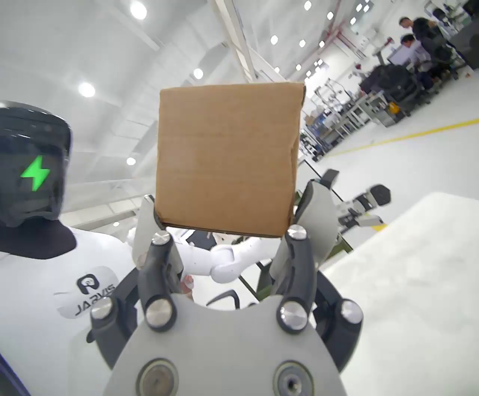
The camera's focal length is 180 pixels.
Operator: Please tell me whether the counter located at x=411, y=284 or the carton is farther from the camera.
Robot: The counter
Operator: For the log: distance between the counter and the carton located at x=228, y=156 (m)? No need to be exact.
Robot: ~0.52 metres
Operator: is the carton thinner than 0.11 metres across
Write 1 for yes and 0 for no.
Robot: 1
